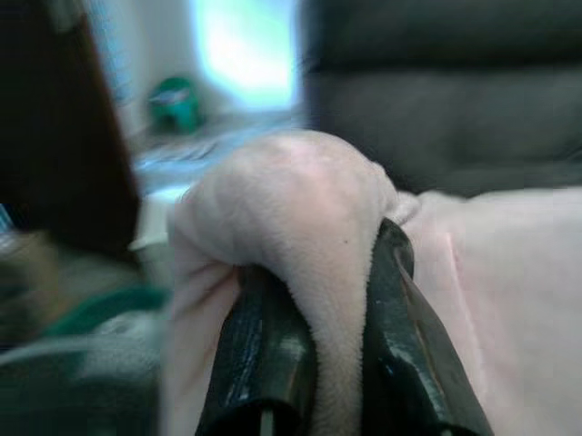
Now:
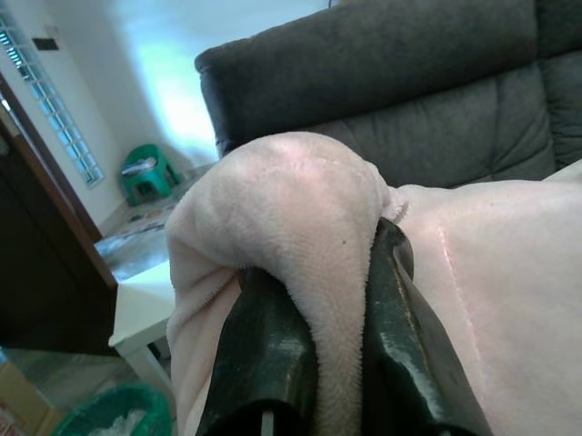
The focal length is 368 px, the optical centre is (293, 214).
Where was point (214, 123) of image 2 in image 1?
[307, 40]
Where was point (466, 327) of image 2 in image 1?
moved
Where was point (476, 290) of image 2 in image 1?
moved
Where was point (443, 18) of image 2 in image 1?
out of view
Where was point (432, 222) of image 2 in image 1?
moved
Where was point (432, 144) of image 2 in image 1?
[512, 114]
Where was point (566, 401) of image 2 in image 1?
moved
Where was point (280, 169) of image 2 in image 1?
moved
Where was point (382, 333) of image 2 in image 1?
on the gripper
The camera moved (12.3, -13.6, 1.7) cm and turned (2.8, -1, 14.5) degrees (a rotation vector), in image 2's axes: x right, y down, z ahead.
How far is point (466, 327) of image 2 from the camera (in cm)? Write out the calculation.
Same point in image 1: it moved, so can't triangulate
Depth by eye ≈ 8.8 cm
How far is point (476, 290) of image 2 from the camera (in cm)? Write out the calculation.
Same point in image 1: it moved, so can't triangulate
Depth by eye ≈ 9.4 cm
